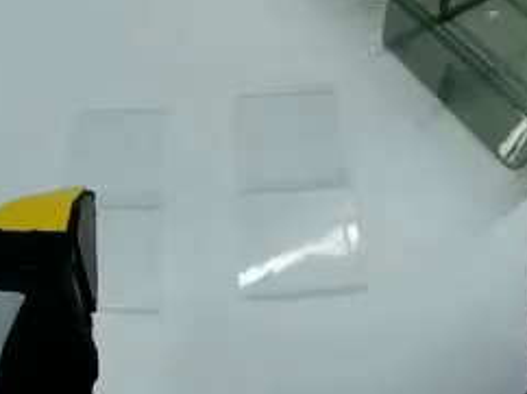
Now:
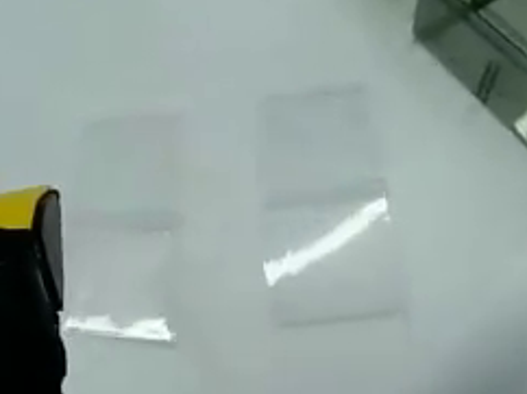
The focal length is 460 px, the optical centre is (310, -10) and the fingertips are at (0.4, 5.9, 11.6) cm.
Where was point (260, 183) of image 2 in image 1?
[235, 172]
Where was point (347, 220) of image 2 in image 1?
[314, 207]
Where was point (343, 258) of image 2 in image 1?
[311, 240]
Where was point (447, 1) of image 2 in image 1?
[414, 13]
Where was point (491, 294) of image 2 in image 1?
[450, 284]
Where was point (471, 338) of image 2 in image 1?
[432, 324]
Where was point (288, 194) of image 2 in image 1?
[261, 182]
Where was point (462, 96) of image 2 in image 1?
[426, 99]
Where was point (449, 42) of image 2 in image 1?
[415, 50]
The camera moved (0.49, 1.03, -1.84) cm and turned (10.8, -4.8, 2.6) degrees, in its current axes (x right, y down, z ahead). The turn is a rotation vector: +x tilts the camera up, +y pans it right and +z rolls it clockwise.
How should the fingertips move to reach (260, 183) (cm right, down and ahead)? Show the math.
Same point in image 1: (235, 172)
Lens distortion: too large to triangulate
Depth by eye ≈ 18.0 cm
Right of the camera ≈ -2.1 cm
Down from the camera ≈ 8.1 cm
From the fingertips = (right, down, depth) − fingertips = (-2.1, 8.1, 18.0) − (0.4, 5.9, 11.6) = (-2.5, 2.2, 6.4) cm
Would the fingertips close on that exact spot? no
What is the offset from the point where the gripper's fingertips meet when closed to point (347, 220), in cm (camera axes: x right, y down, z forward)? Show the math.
Same point in image 1: (314, 207)
Lens distortion: too large to triangulate
Depth by eye ≈ 16.7 cm
Right of the camera ≈ 1.5 cm
Down from the camera ≈ 9.2 cm
From the fingertips = (right, down, depth) − fingertips = (1.5, 9.2, 16.7) − (0.4, 5.9, 11.6) = (1.1, 3.3, 5.1) cm
Would the fingertips close on that exact spot? no
